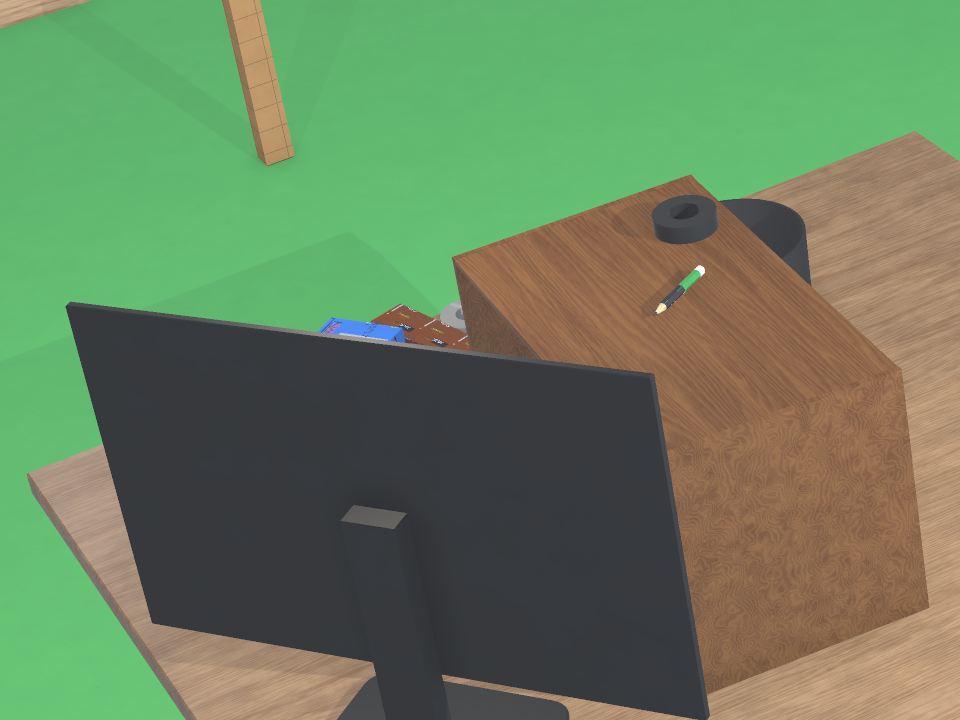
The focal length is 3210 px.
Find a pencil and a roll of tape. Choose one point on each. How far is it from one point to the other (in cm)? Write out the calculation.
Pencil: at (680, 289), depth: about 311.1 cm
Roll of tape: at (685, 219), depth: about 320.3 cm
Gap in the image plane: about 7.3 cm
Depth gap = 320.3 - 311.1 = 9.2 cm
Straight-line distance = sqrt(gap in the image plane^2 + depth gap^2) = sqrt(7.3^2 + 9.2^2) = 11.7 cm
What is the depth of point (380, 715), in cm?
306.7
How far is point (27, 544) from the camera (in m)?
4.91
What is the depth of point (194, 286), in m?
5.51
